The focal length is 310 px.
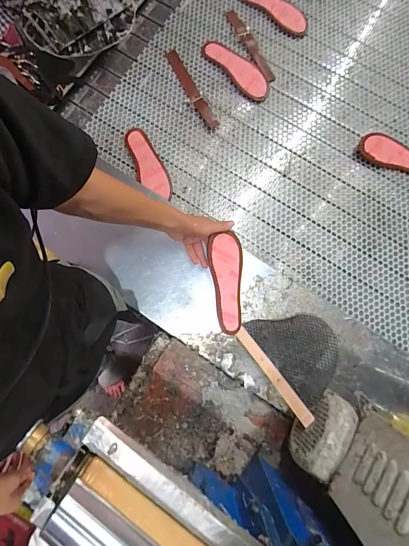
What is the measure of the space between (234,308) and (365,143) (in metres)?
0.523

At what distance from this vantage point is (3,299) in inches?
10.25

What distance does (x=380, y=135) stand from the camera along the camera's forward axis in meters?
0.754

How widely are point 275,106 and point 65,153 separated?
0.647 meters

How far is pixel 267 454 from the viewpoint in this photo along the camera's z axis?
676mm

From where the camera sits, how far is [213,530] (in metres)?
0.438

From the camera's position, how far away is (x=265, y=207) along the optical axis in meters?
0.771

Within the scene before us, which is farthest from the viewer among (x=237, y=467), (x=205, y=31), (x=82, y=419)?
(x=205, y=31)

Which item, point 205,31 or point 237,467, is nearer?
point 237,467

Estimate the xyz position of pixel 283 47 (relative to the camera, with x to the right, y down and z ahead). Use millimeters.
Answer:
(216, -615, 761)

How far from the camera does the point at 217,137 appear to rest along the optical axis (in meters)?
0.760

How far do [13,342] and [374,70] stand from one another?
3.308ft

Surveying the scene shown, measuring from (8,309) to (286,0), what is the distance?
1003 mm

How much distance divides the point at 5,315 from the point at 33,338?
69 mm

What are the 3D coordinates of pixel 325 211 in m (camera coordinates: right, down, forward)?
(0.301, -0.159, 0.765)

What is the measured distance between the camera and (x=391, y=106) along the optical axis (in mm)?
772

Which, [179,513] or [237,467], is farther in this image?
[237,467]

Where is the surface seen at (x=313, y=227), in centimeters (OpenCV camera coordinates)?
(27.0, -11.9, 76.5)

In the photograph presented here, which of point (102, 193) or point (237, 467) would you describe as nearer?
point (102, 193)

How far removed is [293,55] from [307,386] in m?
0.825

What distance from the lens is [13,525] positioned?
1.270m

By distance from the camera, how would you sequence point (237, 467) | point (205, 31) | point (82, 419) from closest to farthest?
point (82, 419) < point (237, 467) < point (205, 31)

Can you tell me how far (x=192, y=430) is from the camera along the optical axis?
2.227 ft
